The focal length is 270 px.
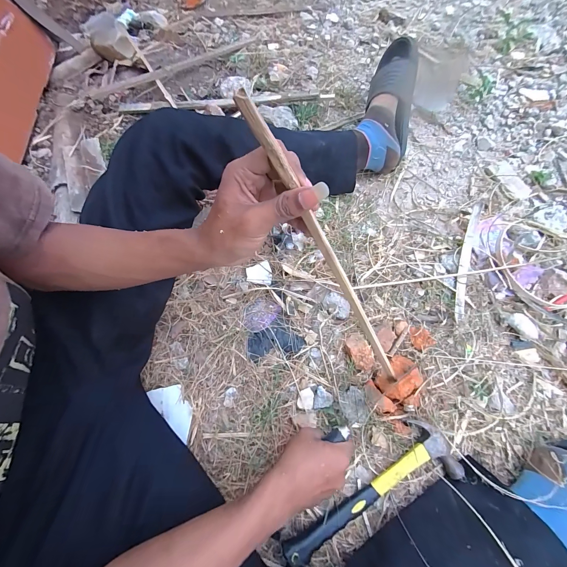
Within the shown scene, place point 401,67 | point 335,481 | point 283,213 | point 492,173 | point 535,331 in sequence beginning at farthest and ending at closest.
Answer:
point 492,173 → point 401,67 → point 535,331 → point 335,481 → point 283,213

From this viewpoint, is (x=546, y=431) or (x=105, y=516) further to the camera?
(x=546, y=431)

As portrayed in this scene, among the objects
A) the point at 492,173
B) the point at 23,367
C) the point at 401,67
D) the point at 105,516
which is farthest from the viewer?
the point at 492,173

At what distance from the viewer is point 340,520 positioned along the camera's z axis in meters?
0.36

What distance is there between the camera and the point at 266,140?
182 millimetres

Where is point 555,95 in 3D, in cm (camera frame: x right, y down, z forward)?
(73.2, -50.6, 67.8)

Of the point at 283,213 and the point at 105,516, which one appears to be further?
the point at 105,516

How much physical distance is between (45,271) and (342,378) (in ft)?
1.35

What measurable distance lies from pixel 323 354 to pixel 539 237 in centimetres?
52.9

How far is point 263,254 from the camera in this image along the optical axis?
0.55m

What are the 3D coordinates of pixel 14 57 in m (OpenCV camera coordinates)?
(-0.743, -0.627, 0.736)

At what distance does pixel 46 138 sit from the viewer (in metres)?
0.65

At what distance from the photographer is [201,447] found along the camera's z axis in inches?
16.28

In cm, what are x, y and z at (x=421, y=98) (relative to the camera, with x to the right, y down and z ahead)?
(37.4, -50.1, 69.0)

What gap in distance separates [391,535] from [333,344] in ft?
0.82

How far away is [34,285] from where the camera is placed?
0.994 ft

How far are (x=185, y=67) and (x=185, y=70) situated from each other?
14 mm

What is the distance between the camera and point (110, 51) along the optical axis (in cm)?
74.0

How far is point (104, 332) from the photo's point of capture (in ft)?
1.22

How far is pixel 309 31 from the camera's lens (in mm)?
847

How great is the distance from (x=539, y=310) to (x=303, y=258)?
1.485ft

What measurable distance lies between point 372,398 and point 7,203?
1.648ft
